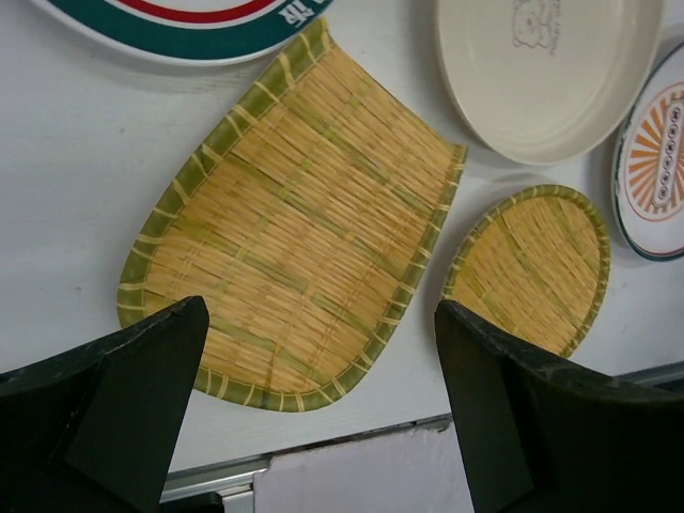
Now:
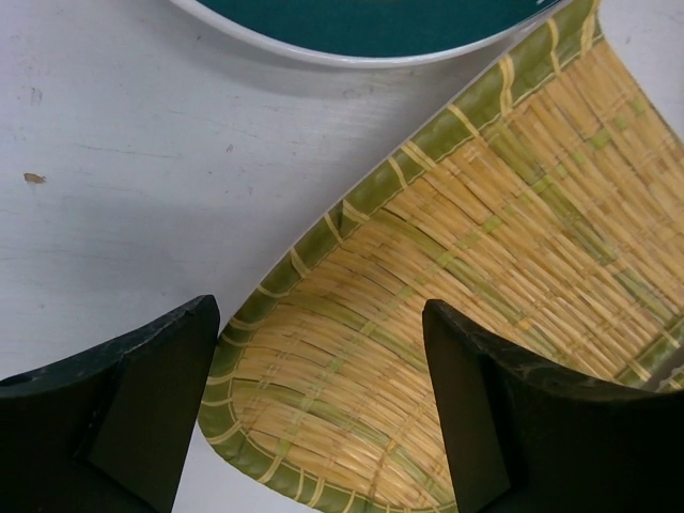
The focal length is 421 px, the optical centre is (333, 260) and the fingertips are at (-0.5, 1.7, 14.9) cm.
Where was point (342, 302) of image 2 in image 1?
[218, 231]
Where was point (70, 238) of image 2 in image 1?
out of view
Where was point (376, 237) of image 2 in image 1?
[231, 176]
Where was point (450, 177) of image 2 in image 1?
[270, 131]
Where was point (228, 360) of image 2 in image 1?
[138, 269]
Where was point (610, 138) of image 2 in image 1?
[359, 101]
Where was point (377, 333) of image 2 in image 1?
[249, 258]
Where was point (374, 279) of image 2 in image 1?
[237, 212]
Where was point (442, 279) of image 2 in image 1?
[285, 209]
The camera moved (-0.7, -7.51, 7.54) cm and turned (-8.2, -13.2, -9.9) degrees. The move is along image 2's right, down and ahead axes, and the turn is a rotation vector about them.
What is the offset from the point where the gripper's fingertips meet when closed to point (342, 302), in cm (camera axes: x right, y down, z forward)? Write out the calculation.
Match in image 1: (218, 231)
Lens distortion: small
Corrected for the turn = (218, 231) rotated by (8.2, 13.2, 9.9) degrees = (328, 160)
Shift in y = 160 - 302 = -142 px
Pixels from centre = 160 - 260 = -100 px
Depth = (focal length * move down - pixels from centre * move ahead) / shift = (421 * (-7.51) - (-100) * 7.54) / (-142) = (-3161.71 - (-754)) / (-142) = -2407.71 / (-142) = 17.0 cm
Right of the camera = (x - centre x) * depth / focal length = (342 - 333) * 17.0 / 421 = 0.4 cm
Down from the camera = (y - centre y) * depth / focal length = (302 - 260) * 17.0 / 421 = 1.7 cm
From the fingertips = (right, down, depth) - fingertips = (0.4, 1.7, 17.0) - (-0.5, 1.7, 14.9) = (0.9, 0.0, 2.1) cm
Between the fingers? maybe
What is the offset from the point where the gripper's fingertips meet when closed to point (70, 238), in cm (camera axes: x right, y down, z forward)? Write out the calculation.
Match in image 1: out of view, so can't triangulate
Depth by eye ≈ 16.1 cm
Right of the camera = (x - centre x) * depth / focal length = (70 - 333) * 16.1 / 421 = -10.1 cm
Down from the camera = (y - centre y) * depth / focal length = (238 - 260) * 16.1 / 421 = -0.8 cm
From the fingertips = (right, down, depth) - fingertips = (-10.1, -0.8, 16.1) - (-0.5, 1.7, 14.9) = (-9.6, -2.5, 1.2) cm
Between the fingers? no
